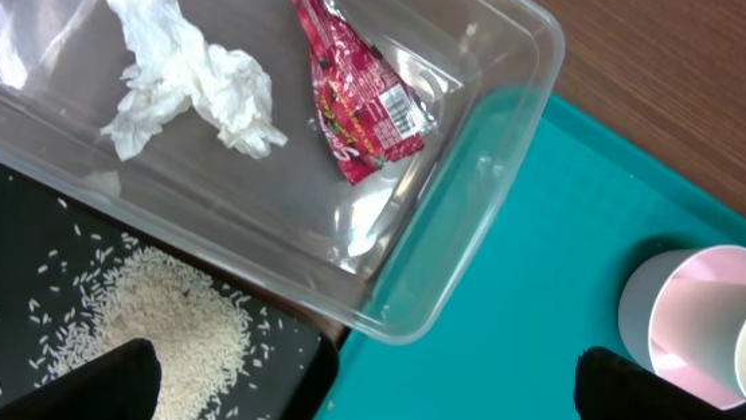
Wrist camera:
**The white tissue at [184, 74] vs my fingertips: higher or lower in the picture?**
higher

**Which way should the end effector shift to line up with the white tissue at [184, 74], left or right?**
left

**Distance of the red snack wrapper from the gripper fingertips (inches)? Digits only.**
8.3

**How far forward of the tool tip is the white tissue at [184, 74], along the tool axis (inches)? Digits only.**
6.9

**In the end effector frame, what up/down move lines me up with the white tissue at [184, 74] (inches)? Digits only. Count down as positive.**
-1.3

